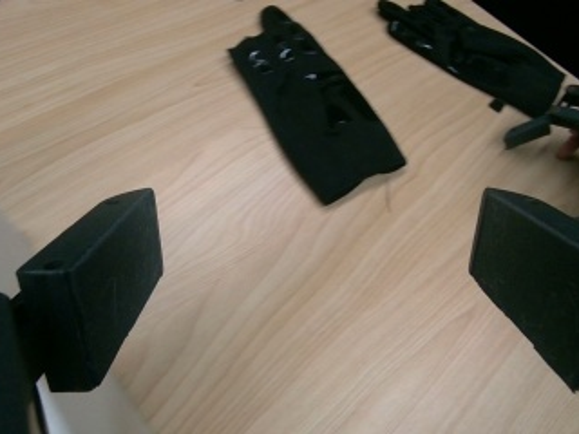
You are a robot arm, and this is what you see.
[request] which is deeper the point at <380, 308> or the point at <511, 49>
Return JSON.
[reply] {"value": "point at <511, 49>"}
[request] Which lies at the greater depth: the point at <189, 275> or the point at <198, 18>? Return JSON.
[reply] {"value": "point at <198, 18>"}
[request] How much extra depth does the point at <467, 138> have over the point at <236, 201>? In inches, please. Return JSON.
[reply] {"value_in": 3.0}
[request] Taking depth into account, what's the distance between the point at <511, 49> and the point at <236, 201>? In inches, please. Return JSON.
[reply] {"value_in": 13.7}
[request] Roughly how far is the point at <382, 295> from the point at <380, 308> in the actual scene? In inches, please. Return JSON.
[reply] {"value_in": 0.4}
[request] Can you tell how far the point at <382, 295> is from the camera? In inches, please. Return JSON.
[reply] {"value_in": 11.4}
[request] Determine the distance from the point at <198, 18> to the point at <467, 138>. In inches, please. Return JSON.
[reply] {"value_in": 11.6}
